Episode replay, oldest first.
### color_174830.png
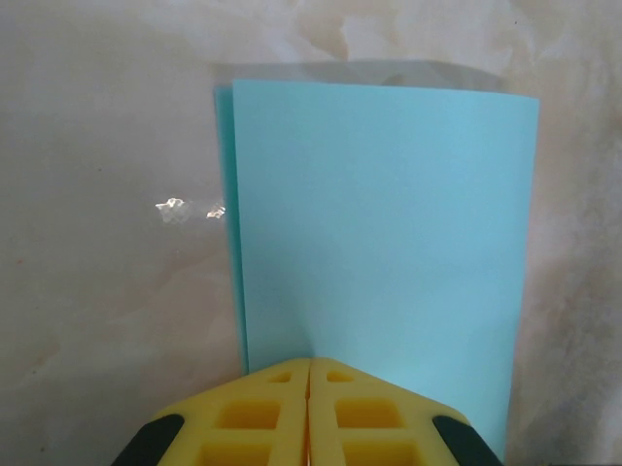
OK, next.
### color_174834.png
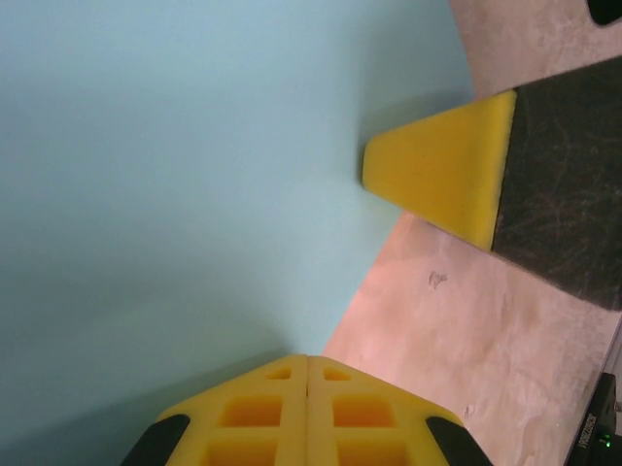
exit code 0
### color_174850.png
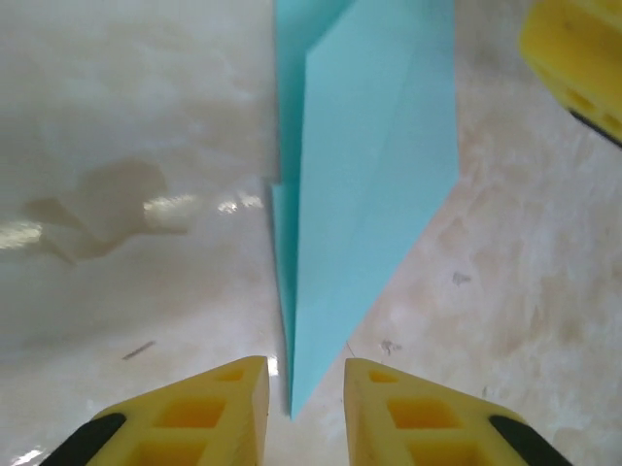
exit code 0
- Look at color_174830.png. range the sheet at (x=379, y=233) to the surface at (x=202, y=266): 46mm.
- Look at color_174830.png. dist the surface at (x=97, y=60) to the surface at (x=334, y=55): 49mm.
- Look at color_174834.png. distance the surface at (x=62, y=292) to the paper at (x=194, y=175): 32mm.
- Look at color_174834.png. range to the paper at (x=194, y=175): 77mm.
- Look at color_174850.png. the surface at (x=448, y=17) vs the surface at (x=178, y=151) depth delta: 53mm.
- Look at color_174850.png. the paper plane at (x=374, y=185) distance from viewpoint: 164mm.
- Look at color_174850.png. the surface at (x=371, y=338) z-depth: 169mm.
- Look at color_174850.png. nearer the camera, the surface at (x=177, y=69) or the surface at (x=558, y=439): The surface at (x=177, y=69).
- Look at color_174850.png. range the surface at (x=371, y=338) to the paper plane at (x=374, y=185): 67mm.
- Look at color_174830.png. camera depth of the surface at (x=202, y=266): 77mm.
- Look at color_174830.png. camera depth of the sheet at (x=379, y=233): 98mm.
